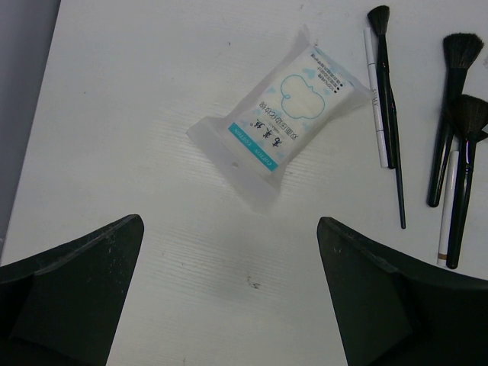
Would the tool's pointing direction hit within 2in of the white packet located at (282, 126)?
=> No
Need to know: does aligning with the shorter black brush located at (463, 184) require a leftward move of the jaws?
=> No
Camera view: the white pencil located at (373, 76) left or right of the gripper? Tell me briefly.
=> Right, that's it.
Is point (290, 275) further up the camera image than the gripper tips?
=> No.
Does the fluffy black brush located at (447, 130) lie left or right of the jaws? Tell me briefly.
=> Going by the photo, right.
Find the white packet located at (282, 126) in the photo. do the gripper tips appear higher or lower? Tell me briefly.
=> In the photo, the gripper tips appear lower than the white packet located at (282, 126).
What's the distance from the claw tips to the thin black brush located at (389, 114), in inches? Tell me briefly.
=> Close to 10.1in.
